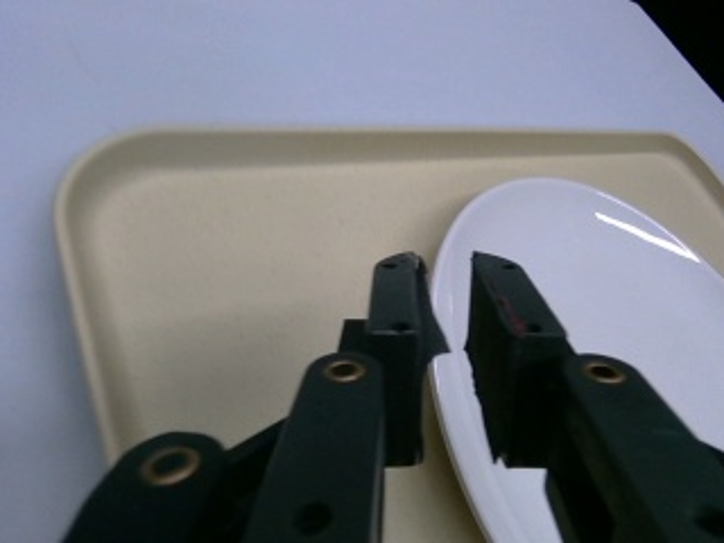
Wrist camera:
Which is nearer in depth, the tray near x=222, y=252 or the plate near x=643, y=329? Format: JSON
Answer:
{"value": "tray"}
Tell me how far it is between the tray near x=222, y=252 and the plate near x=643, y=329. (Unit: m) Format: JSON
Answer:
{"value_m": 0.182}
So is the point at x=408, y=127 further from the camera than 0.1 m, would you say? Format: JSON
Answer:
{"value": true}
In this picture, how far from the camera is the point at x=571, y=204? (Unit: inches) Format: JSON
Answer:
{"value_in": 8.9}
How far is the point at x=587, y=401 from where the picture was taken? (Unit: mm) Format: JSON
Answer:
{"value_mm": 61}
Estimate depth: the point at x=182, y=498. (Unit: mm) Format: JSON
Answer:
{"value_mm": 53}
